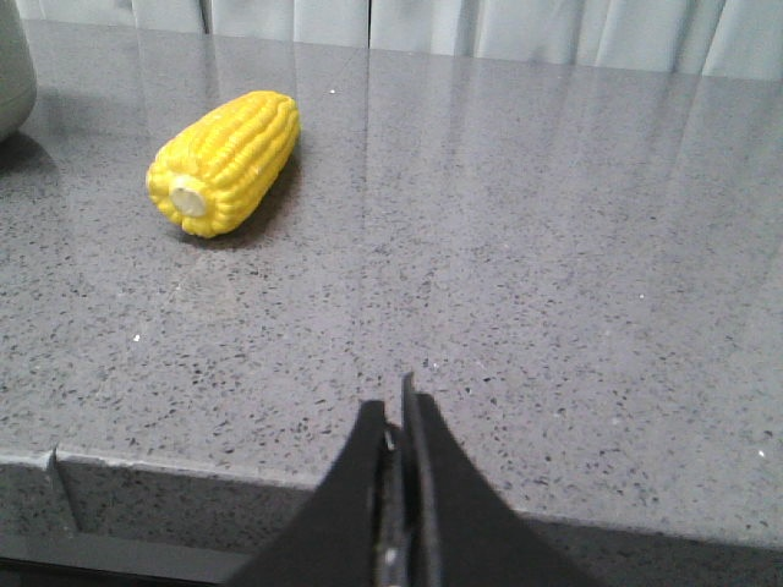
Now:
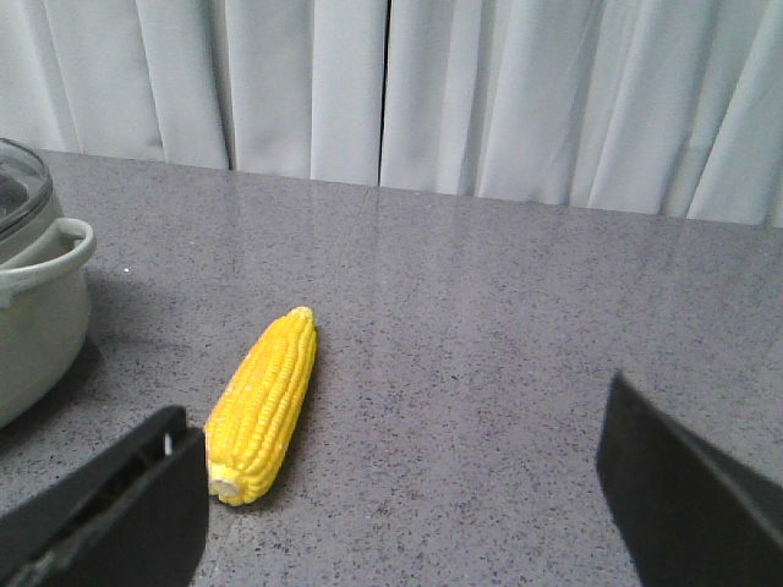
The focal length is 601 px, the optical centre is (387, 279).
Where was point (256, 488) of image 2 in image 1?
[227, 207]
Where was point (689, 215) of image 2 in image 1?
[704, 73]
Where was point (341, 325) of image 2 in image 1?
[329, 130]
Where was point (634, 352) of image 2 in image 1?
[659, 153]
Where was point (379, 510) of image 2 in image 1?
[377, 251]
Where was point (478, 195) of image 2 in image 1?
[478, 56]
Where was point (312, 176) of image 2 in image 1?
[295, 39]
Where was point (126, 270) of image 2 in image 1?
[86, 89]
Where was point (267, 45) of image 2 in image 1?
out of view
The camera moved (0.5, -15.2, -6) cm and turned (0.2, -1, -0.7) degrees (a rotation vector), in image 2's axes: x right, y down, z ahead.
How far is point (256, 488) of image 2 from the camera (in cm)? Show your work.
Same point in image 1: (227, 207)
Lens distortion: small
Corrected for the turn = (227, 207) rotated by (-0.2, 1, 0.7) degrees = (239, 208)
Shift in y = 208 - 488 = -280 px
Pixels from centre = 208 - 279 = -71 px
Depth = (focal length × move down - pixels from centre × move ahead) / shift = (601 × (-15.2) - (-71) × (-6)) / (-280) = (-9135.2 - 426) / (-280) = -9561.2 / (-280) = 34.1 cm
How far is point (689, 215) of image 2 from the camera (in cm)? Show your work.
Same point in image 1: (704, 73)
Lens distortion: small
Corrected for the turn = (704, 73) rotated by (-0.2, 1, 0.7) degrees = (720, 77)
Shift in y = 77 - 215 = -138 px
Pixels from centre = 77 - 279 = -202 px
Depth = (focal length × move down - pixels from centre × move ahead) / shift = (601 × (-15.2) - (-202) × (-6)) / (-138) = (-9135.2 - 1212) / (-138) = -10347.2 / (-138) = 75.0 cm
